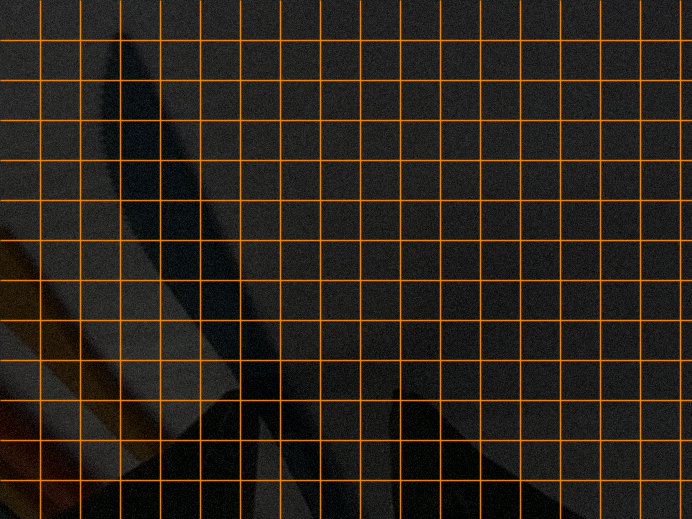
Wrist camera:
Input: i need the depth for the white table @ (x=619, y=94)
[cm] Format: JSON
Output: {"answer_cm": 12.3}
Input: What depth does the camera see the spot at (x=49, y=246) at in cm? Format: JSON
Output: {"answer_cm": 13.9}
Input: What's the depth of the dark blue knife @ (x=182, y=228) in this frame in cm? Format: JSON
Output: {"answer_cm": 13.6}
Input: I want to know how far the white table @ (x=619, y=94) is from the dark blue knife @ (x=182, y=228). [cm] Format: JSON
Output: {"answer_cm": 7.6}
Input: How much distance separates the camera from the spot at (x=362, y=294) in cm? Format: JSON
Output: {"answer_cm": 13.9}
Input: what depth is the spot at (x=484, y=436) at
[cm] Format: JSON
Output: {"answer_cm": 14.9}
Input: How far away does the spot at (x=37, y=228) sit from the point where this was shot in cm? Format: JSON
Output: {"answer_cm": 13.8}
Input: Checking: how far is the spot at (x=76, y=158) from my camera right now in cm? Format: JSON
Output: {"answer_cm": 13.2}
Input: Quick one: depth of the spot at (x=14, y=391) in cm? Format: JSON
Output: {"answer_cm": 15.1}
